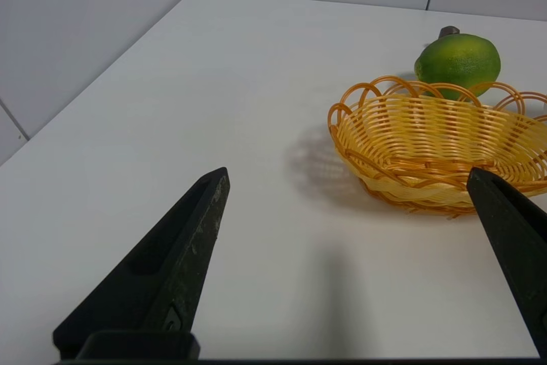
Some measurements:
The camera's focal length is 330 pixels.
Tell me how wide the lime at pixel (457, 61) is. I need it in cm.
About 4.8 centimetres.
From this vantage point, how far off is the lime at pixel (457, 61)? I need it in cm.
30.1 centimetres.
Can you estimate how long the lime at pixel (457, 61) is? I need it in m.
Maybe 0.075 metres.
